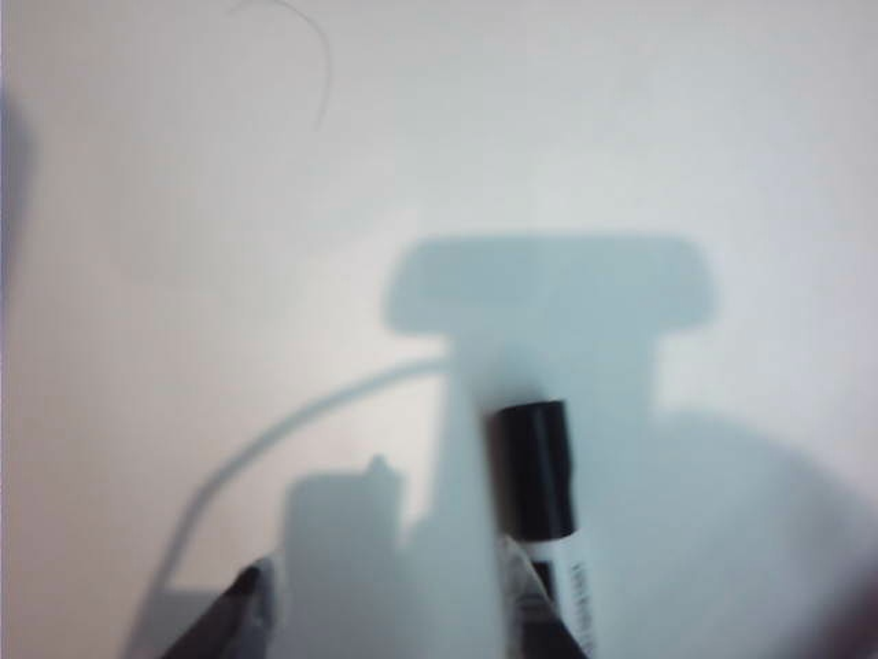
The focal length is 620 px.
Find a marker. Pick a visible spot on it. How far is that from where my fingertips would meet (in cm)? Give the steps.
Where the fingertips would meet: pixel (388, 570), depth ≈ 9.6 cm
Marker: pixel (535, 426), depth ≈ 14.6 cm
Forward = object depth − fingertip depth = 14.6 − 9.6 = 5.0 cm
Right of the fingertips ≈ 3.0 cm
Down from the fingertips ≈ -1.4 cm
Distance = √(forward² + right² + down²) = √(5.0² + 3.0² + (-1.4)²) = 6.0 cm
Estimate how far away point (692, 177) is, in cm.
16.0
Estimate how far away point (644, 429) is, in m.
0.157
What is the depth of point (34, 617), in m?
0.164
